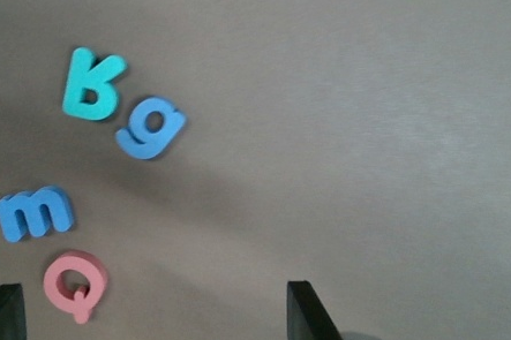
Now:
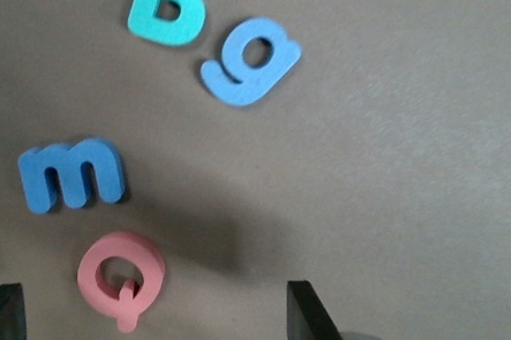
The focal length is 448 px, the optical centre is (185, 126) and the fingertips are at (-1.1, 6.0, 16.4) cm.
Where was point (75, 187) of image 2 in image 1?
[37, 222]
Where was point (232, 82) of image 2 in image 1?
[138, 143]
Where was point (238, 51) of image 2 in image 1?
[140, 121]
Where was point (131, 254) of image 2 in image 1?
[81, 267]
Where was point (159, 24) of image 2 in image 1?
[84, 106]
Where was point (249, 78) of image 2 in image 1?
[150, 140]
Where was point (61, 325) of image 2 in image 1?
[35, 321]
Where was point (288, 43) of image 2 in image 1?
[175, 114]
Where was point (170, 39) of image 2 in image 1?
[93, 116]
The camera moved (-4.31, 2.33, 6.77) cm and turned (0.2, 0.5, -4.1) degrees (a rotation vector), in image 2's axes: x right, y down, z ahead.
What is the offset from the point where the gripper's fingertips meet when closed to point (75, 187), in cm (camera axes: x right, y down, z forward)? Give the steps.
In image 1: (37, 222)
Lens distortion: small
With the camera's turn undone = (37, 222) rotated by (-0.2, -0.5, 4.1) degrees = (26, 213)
Shift in x = 26 - 75 = -49 px
Pixels from centre = 26 - 185 = -159 px
Depth = (focal length * move right - pixels from centre * move ahead) / shift = (448 * (-4.31) - (-159) * 6.77) / (-49) = (-1930.88 - (-1076.43)) / (-49) = -854.45 / (-49) = 17.4 cm
Right of the camera = (x - centre x) * depth / focal length = (75 - 185) * 17.4 / 448 = -4.3 cm
Down from the camera = (y - centre y) * depth / focal length = (187 - 126) * 17.4 / 448 = 2.4 cm
Offset = (right, down, depth) - fingertips = (-4.3, 2.4, 17.4) - (-1.1, 6.0, 16.4) = (-3.2, -3.6, 1.0) cm
Is that point where the fingertips would close? no
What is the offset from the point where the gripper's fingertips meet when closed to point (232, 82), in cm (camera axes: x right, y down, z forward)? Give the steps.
In image 1: (138, 143)
Lens distortion: small
With the camera's turn undone = (138, 143) rotated by (-0.2, -0.5, 4.1) degrees = (133, 141)
Shift in x = 133 - 232 = -99 px
Pixels from centre = 133 - 185 = -52 px
Depth = (focal length * move right - pixels from centre * move ahead) / shift = (448 * (-4.31) - (-52) * 6.77) / (-99) = (-1930.88 - (-352.04)) / (-99) = -1578.84 / (-99) = 15.9 cm
Right of the camera = (x - centre x) * depth / focal length = (232 - 185) * 15.9 / 448 = 1.7 cm
Down from the camera = (y - centre y) * depth / focal length = (82 - 126) * 15.9 / 448 = -1.6 cm
Offset = (right, down, depth) - fingertips = (1.7, -1.6, 15.9) - (-1.1, 6.0, 16.4) = (2.8, -7.6, -0.5) cm
Is that point where the fingertips would close? no
